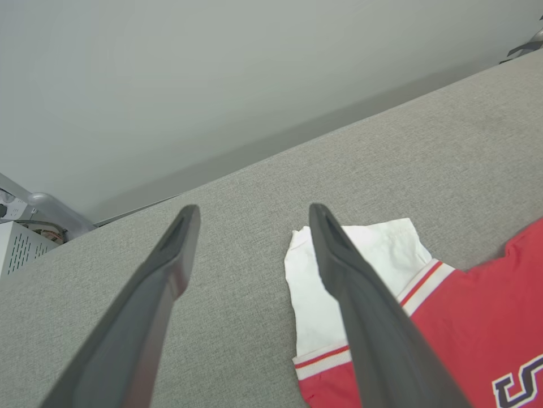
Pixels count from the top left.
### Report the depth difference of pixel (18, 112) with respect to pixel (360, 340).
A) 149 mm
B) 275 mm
B

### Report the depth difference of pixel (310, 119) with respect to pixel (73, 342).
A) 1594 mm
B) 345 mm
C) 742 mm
B

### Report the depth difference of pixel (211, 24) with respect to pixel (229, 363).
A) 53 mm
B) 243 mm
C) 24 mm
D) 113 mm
D

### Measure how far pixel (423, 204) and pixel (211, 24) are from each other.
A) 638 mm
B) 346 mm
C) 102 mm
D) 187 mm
B

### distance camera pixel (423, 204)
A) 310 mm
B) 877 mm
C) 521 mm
A

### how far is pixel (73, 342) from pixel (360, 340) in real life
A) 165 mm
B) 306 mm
B

